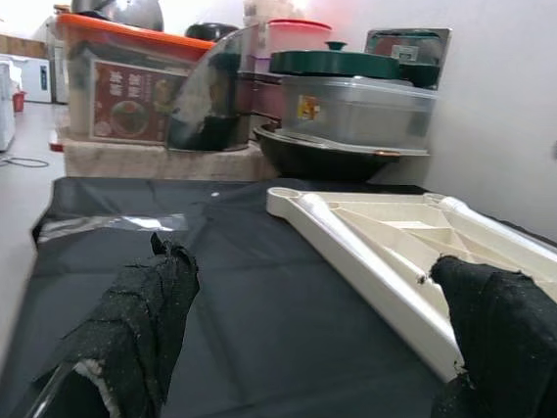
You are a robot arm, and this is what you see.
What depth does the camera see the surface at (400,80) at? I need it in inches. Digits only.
34.9
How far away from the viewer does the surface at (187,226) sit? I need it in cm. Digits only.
53.6
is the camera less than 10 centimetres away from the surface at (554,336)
yes
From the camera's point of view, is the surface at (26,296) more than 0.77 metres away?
no
